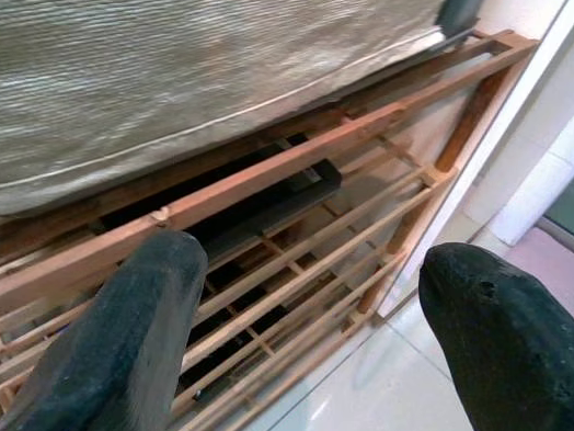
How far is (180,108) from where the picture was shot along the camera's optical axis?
0.644 ft

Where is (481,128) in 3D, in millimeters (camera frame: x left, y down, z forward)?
(-257, -114, 574)

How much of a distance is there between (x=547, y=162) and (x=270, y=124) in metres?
1.016

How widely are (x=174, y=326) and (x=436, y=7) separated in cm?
32.6

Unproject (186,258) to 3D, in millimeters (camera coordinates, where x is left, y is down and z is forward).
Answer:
(21, 9, 90)

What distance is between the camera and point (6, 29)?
132mm

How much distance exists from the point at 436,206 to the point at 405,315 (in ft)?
1.297

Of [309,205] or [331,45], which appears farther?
[309,205]

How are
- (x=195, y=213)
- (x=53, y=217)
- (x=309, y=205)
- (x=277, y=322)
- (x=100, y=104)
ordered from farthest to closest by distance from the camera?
1. (x=277, y=322)
2. (x=309, y=205)
3. (x=195, y=213)
4. (x=53, y=217)
5. (x=100, y=104)

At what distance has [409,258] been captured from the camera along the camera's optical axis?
2.512ft

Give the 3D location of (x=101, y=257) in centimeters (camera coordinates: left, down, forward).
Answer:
(8.7, 2.0, 20.2)

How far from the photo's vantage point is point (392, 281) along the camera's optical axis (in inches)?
32.02

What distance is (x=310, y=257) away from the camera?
0.515m

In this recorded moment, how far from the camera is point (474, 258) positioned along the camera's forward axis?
8.5 cm

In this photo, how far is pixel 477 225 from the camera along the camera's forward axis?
1200 millimetres

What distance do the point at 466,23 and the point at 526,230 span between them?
3.119 feet

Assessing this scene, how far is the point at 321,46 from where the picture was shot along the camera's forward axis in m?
0.245

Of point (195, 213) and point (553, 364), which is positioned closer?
point (553, 364)

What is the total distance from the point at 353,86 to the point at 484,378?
0.258 meters

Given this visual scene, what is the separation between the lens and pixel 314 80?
0.258m

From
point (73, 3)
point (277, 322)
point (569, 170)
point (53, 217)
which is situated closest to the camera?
point (73, 3)

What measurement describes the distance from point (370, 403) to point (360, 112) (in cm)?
69.0
